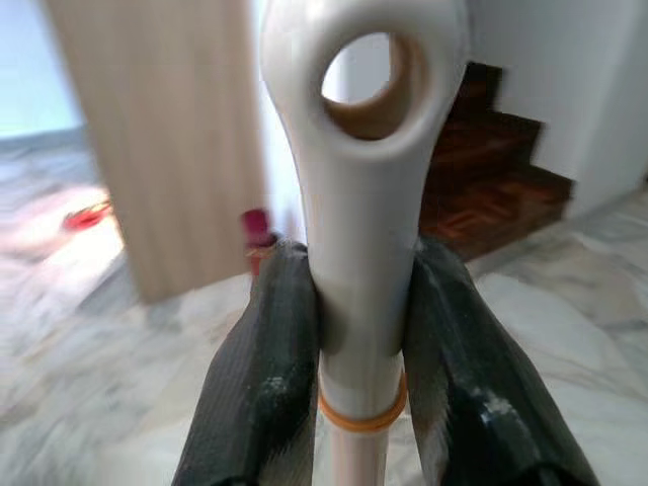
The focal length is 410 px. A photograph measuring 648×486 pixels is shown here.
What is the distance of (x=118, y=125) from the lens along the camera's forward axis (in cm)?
99.0

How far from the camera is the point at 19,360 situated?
108.3cm

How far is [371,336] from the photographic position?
8.2cm

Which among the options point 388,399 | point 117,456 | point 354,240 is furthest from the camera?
point 117,456

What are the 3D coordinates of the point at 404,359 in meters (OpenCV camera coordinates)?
(0.017, 0.026, 0.091)

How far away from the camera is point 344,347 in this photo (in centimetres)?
8.3

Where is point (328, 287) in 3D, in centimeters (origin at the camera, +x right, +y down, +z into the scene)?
(0.0, 0.8, 7.7)

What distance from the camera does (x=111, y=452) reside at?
2.899ft

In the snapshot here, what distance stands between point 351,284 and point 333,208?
1.4 cm

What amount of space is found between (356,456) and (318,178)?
0.091 m

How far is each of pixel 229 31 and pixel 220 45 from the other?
0.128 feet

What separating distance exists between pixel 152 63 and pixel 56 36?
188 mm

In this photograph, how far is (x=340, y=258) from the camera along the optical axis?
7.3 cm

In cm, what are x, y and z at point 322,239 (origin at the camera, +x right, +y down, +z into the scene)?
(-0.1, -0.1, 7.7)

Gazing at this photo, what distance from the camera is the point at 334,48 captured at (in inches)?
2.42

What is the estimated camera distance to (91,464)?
0.867 metres

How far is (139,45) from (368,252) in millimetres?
1071

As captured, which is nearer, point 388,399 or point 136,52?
point 388,399

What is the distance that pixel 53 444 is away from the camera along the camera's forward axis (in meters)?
0.901

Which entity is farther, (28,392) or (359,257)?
(28,392)

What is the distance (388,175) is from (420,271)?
28mm

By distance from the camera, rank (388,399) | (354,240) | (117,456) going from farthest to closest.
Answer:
1. (117,456)
2. (388,399)
3. (354,240)

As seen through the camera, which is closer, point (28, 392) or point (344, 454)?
point (344, 454)
